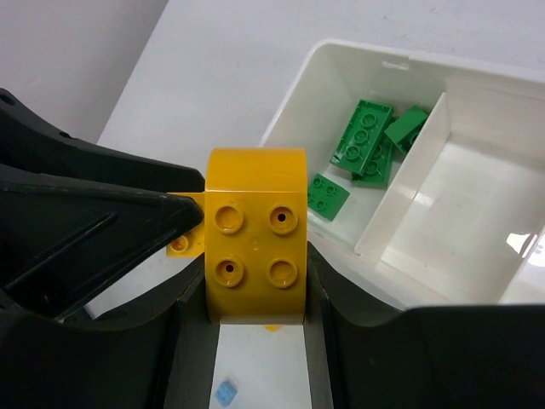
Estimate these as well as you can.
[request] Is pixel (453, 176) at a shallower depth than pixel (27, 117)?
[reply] no
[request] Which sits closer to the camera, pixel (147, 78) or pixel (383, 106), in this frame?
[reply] pixel (383, 106)
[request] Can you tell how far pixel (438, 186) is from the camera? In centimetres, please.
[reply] 26.9
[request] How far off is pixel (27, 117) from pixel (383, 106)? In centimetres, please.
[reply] 25.1
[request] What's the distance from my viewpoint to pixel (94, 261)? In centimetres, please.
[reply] 14.3
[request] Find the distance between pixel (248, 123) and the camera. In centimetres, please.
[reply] 40.6
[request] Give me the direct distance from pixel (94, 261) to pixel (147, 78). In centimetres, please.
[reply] 48.7
